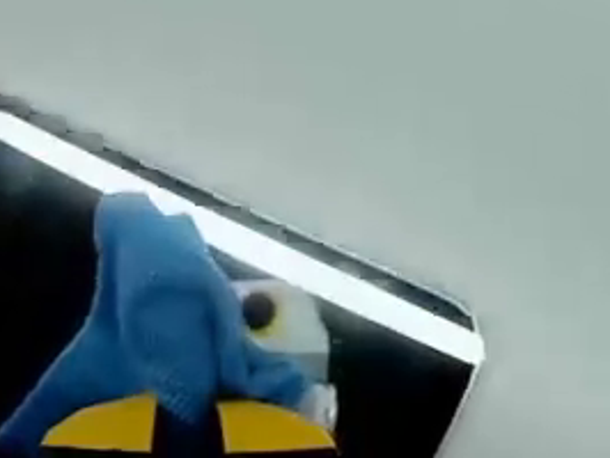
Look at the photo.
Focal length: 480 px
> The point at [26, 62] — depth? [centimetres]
15.0 cm.
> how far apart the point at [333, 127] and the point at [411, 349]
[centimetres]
7.4 cm.
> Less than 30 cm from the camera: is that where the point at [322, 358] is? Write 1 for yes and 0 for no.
1
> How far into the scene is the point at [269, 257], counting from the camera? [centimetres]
14.3 cm.
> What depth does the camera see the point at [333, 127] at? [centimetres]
15.7 cm.
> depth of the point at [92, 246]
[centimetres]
13.8 cm.
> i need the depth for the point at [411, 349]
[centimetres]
14.3 cm.
